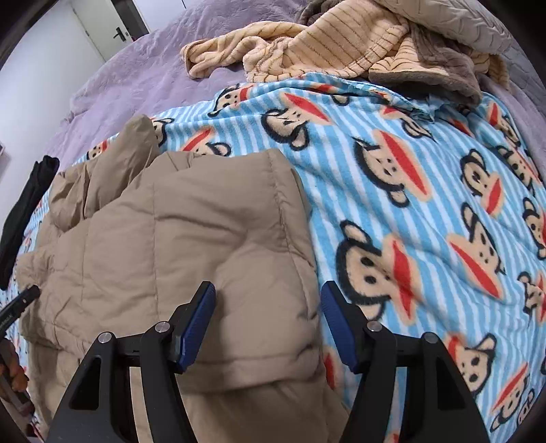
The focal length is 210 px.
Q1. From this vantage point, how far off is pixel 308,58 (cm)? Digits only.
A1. 25.3

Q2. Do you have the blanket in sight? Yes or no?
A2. Yes.

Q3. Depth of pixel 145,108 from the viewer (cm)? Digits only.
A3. 34.2

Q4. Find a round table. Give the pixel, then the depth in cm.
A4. Not in frame.

